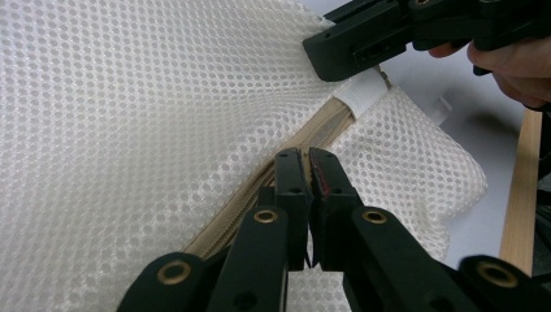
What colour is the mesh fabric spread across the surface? White
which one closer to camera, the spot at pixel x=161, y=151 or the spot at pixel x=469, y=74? That would be the spot at pixel x=161, y=151.
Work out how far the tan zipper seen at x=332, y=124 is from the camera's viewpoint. I'd estimate 13.0 cm.
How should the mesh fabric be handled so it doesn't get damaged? Grip it gently and avoid snagging its small holes on the jaws.
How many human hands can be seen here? One hand is partly visible, at the upper right.
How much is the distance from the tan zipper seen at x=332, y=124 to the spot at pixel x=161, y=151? Close to 7.4 cm.
